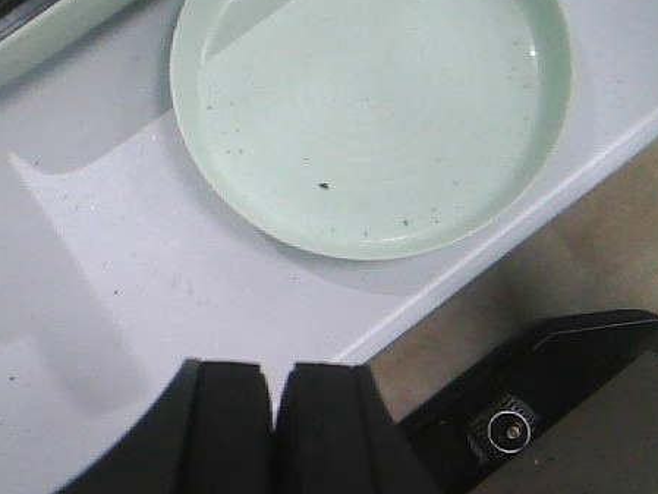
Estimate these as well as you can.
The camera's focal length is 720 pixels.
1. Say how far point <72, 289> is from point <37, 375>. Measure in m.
0.044
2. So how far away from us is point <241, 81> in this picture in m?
0.353
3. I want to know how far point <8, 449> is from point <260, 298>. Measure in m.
0.137
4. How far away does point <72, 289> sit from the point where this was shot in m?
0.342
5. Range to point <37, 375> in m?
0.334
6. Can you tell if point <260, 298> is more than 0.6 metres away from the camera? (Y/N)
N.
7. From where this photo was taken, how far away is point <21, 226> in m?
0.348
